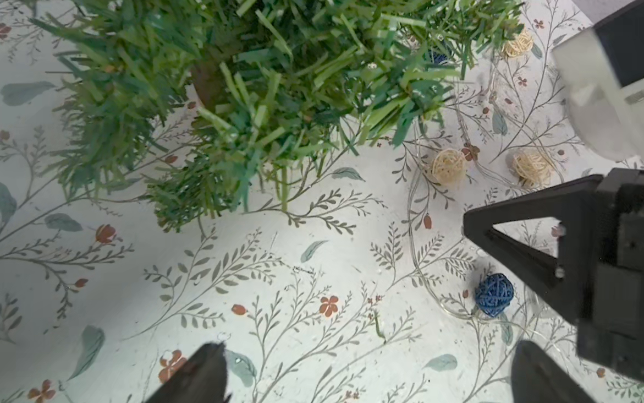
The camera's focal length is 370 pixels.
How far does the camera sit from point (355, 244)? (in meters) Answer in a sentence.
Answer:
Looking through the camera, point (355, 244) is about 0.293 m away.
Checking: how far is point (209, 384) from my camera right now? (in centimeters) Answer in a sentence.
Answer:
In camera coordinates, point (209, 384) has a depth of 9.4 cm.
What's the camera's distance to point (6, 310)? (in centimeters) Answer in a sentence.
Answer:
From the lens, point (6, 310) is about 26.6 cm away.
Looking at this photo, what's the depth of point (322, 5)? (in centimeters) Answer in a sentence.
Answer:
The depth of point (322, 5) is 12.4 cm.
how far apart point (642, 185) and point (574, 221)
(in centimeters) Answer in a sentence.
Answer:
Point (574, 221) lies at a distance from point (642, 185) of about 3.3 cm.
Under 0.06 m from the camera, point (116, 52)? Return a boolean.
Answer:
False
